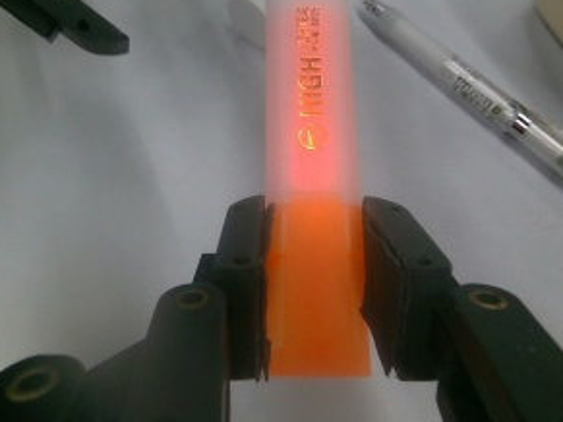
How distant is point column 31, row 64 from the orange translucent plastic highlighter @ column 310, row 117 in metres? 0.183 metres
What is the distance between point column 22, row 155 and point column 413, row 68, measured point to point in metres? 0.182 metres
How far is point column 130, row 223 from point column 80, row 349 in metres? 0.051 metres
Find the distance between point column 105, row 53 and point column 285, row 33. Measure in metres. 0.056 metres
When you look at this photo, can you tell me which of the two, point column 285, row 33 or point column 31, row 64, is positioned farther away from the camera that took it? point column 31, row 64
Check whether the orange translucent plastic highlighter @ column 310, row 117 lies at a greater depth than point column 413, row 68. no
